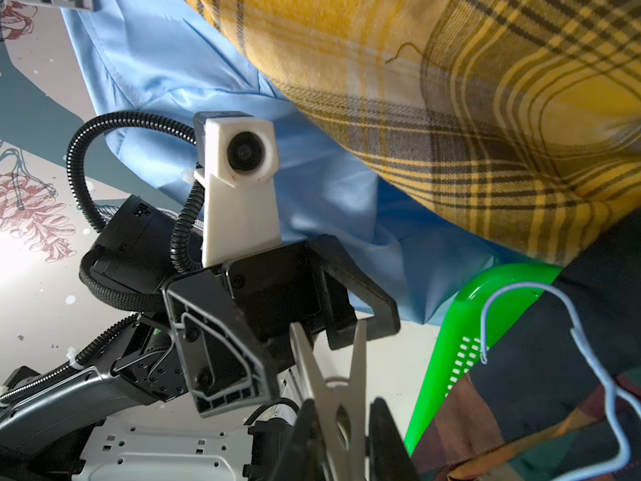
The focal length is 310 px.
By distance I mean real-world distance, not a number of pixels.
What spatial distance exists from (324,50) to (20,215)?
0.702 metres

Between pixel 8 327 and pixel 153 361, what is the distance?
1.862ft

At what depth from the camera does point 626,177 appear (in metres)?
0.169

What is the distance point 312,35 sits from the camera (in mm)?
157

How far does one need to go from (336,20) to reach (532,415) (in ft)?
0.872

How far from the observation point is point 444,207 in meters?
0.183

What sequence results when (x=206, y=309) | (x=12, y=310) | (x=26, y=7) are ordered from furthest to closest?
1. (x=12, y=310)
2. (x=26, y=7)
3. (x=206, y=309)

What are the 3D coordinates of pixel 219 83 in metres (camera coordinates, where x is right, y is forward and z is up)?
(-0.063, 0.200, 0.093)

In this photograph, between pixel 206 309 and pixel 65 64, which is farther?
pixel 65 64

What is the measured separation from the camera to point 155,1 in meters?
0.187

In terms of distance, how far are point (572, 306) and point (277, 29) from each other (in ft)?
0.748

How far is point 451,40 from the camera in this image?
16.6 centimetres

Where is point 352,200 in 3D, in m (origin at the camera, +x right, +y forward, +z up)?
(0.025, 0.229, 0.028)

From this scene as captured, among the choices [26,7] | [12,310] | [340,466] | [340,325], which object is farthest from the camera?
[12,310]

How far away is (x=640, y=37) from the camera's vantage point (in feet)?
0.444

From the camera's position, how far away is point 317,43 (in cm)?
15.8

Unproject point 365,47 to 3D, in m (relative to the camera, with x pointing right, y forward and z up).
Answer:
(0.025, 0.163, 0.096)

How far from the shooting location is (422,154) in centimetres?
16.9

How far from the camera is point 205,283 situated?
16.0 cm

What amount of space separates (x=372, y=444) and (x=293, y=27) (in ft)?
0.551

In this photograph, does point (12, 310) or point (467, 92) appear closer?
point (467, 92)

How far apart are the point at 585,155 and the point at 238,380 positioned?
0.250 meters
